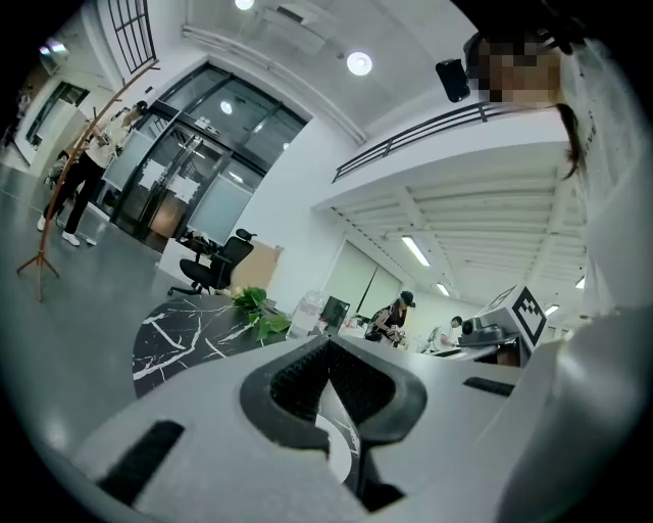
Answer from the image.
camera depth of the surface at 281,131:
9.9ft
camera depth of the surface at 448,269:
11.0ft
camera depth of the surface at 316,246:
11.6ft
camera depth of the surface at 196,327:
1.0ft
camera depth of the surface at 247,143:
8.8ft
camera depth of the surface at 439,140:
3.9ft
the surface at 327,316 depth:
11.3ft
